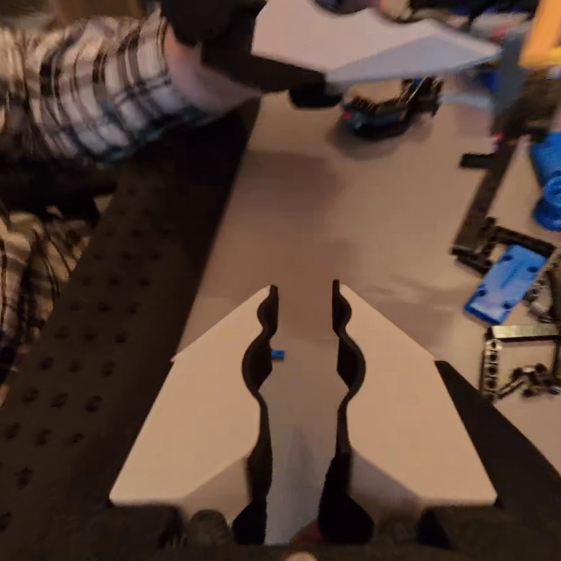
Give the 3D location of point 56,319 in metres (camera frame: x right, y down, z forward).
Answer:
(-0.151, 0.029, 0.259)

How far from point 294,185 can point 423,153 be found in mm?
108

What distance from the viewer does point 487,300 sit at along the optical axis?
212 mm

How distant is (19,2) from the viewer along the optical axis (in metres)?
2.214

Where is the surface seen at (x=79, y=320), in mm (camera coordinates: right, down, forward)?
(-133, 30, 254)

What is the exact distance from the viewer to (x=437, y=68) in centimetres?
14.5

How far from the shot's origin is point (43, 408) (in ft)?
0.723

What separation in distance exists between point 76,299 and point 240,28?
7.69 inches

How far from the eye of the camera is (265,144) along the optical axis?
0.351 meters

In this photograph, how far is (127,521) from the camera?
5.7 centimetres

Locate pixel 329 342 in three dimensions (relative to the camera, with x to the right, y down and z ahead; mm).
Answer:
(32, 41, 227)

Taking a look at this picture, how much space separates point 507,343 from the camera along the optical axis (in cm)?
20.2

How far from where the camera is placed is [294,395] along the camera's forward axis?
0.213 metres

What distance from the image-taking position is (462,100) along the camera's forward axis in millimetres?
330

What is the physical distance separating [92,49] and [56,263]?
0.565ft

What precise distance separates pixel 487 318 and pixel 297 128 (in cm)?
24.0
